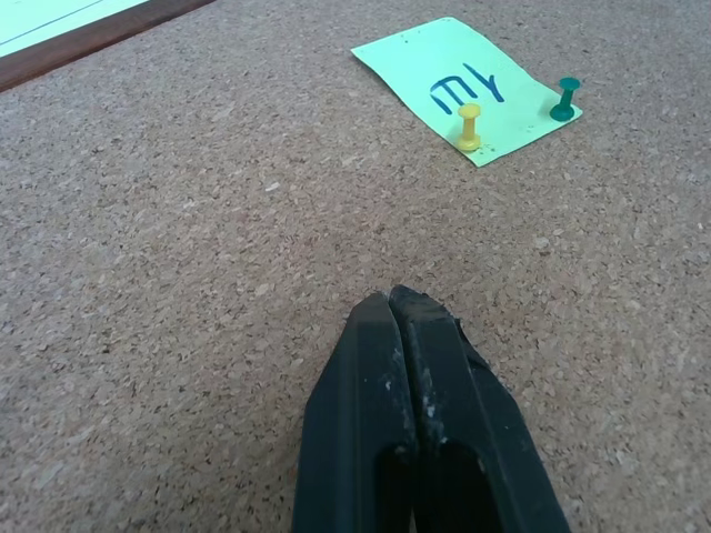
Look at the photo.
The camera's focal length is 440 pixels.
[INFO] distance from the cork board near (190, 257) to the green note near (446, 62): 4.9 inches
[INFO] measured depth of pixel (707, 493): 3.3 inches
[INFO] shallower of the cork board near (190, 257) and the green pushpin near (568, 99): the cork board
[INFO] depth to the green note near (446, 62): 6.8 inches
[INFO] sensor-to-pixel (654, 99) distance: 6.3 inches
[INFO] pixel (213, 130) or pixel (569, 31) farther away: pixel (569, 31)
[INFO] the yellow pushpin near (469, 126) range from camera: 5.4 inches
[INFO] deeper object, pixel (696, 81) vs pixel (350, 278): pixel (696, 81)
